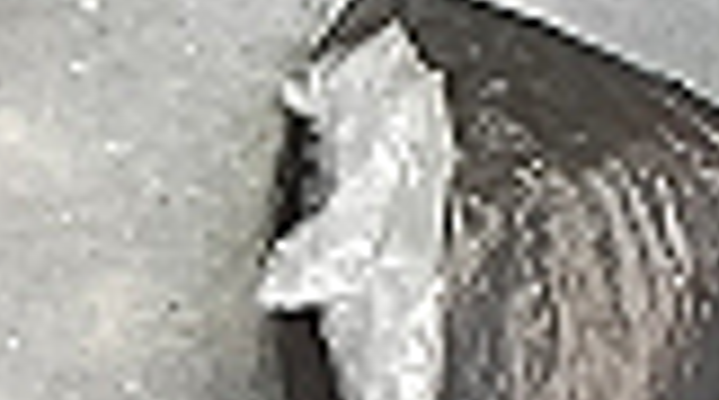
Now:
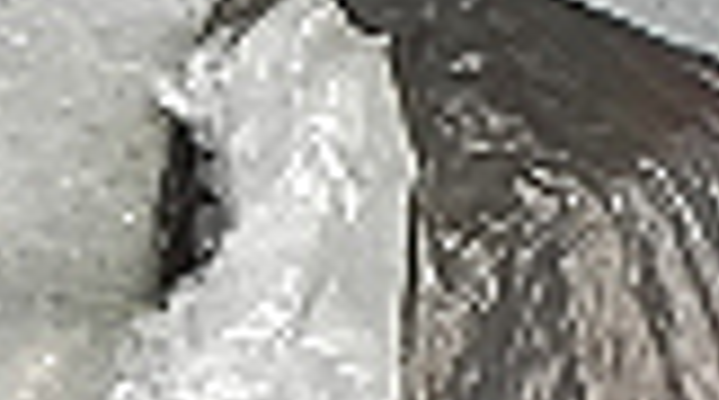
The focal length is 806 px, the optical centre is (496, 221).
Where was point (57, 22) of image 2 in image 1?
[216, 40]
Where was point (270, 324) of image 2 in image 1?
[359, 248]
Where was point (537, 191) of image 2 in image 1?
[532, 175]
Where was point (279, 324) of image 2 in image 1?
[365, 248]
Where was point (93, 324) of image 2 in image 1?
[228, 253]
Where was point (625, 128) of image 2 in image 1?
[598, 135]
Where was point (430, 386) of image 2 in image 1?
[456, 287]
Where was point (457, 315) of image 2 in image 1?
[475, 249]
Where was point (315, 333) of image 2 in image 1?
[387, 255]
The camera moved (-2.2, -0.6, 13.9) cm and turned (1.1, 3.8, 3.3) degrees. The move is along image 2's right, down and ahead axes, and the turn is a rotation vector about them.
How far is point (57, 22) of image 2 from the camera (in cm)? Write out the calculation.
Match in image 1: (216, 40)
Lens distortion: small
Corrected for the turn = (216, 40) rotated by (-1.1, -3.8, -3.3) degrees = (146, 70)
Disparity in x = 146 - 57 = 89 px
Pixels from centre = 146 - 496 = -350 px
Depth = (focal length * move right - pixels from centre * move ahead) / disparity = (806 * (-2.2) - (-350) * 13.9) / 89 = (-1773.2 - (-4865)) / 89 = 3091.8 / 89 = 34.7 cm
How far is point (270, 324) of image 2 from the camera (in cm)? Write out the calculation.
Match in image 1: (359, 248)
Lens distortion: small
Corrected for the turn = (359, 248) rotated by (-1.1, -3.8, -3.3) degrees = (305, 273)
Disparity in y = 273 - 324 = -51 px
Pixels from centre = 273 - 221 = 52 px
Depth = (focal length * move down - pixels from centre * move ahead) / disparity = (806 * (-0.6) - 52 * 13.9) / (-51) = (-483.6 - 722.8) / (-51) = -1206.4 / (-51) = 23.7 cm
